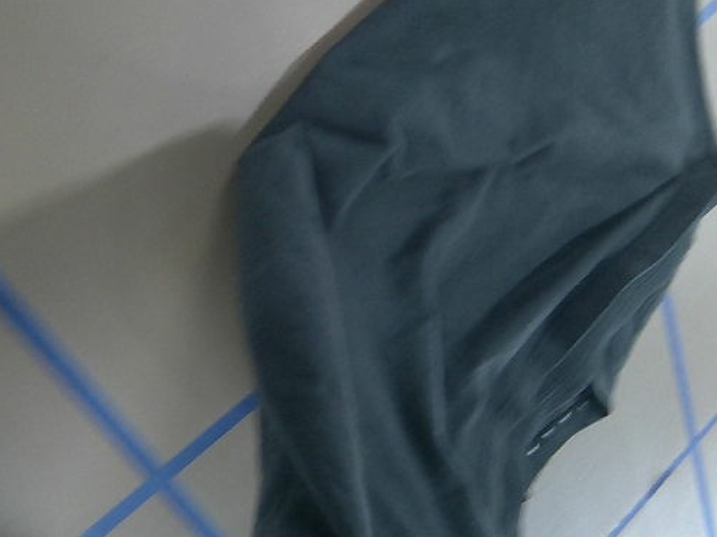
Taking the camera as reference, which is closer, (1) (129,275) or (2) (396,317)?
(1) (129,275)

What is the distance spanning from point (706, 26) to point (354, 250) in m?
0.341

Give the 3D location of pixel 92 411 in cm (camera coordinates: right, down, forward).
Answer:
(-12.9, 6.9, 31.7)

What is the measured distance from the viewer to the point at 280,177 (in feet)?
1.051

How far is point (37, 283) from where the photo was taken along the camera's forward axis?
29.1cm

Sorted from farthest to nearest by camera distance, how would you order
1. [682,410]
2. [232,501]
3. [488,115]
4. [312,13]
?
1. [682,410]
2. [488,115]
3. [232,501]
4. [312,13]

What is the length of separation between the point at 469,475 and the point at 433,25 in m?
0.280

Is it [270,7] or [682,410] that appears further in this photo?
[682,410]

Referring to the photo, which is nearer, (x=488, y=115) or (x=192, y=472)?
(x=192, y=472)

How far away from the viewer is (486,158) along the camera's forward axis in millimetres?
407

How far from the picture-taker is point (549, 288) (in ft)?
1.512

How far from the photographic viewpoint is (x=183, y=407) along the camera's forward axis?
0.344 metres

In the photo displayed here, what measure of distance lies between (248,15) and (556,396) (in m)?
0.343

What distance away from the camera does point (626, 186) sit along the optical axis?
0.496 meters

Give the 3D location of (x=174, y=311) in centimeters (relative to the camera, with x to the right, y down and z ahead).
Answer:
(-9.1, 2.1, 32.9)

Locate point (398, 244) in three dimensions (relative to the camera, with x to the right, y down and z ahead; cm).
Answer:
(2.2, -1.3, 38.1)

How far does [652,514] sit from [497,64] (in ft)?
1.588

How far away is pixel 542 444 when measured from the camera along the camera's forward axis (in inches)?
20.15

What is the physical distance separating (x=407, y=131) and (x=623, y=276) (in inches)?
9.08

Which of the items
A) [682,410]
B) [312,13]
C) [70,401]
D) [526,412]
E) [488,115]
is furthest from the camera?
[682,410]

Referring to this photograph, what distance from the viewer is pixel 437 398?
41.5cm

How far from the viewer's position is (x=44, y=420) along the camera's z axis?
0.305 metres

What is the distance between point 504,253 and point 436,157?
0.302 feet
